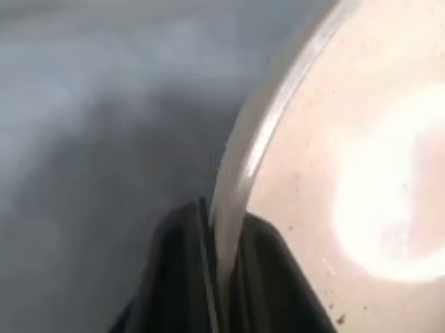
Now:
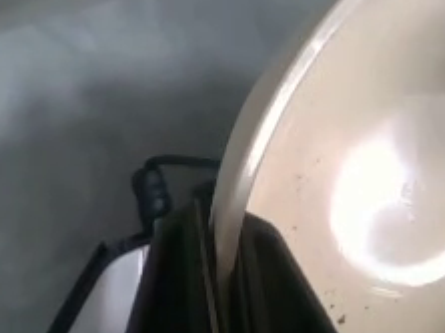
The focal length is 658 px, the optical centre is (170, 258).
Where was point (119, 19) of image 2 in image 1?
[198, 34]
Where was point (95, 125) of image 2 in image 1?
[162, 132]
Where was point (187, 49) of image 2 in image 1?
[259, 70]
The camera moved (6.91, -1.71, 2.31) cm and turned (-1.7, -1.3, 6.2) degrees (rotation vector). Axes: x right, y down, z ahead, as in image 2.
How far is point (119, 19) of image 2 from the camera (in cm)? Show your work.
Same point in image 1: (198, 34)
Lens distortion: small
Without the rotation = (198, 34) rotated by (1.7, 1.3, -6.2) degrees = (188, 9)
Parallax in x = 188 − 119 = 69 px
Pixels from centre = 188 − 170 = 18 px
Depth = (focal length × move right − pixels from centre × move ahead) / parallax = (658 × 6.91 − 18 × 2.31) / 69 = (4546.78 − 41.58) / 69 = 4505.2 / 69 = 65.3 cm
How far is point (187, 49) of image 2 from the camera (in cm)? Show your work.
Same point in image 1: (259, 70)
Lens distortion: small
Without the rotation = (259, 70) rotated by (1.7, 1.3, -6.2) degrees = (253, 39)
Parallax in x = 253 − 187 = 66 px
Pixels from centre = 253 − 170 = 83 px
Depth = (focal length × move right − pixels from centre × move ahead) / parallax = (658 × 6.91 − 83 × 2.31) / 66 = (4546.78 − 191.73) / 66 = 4355.05 / 66 = 66.0 cm
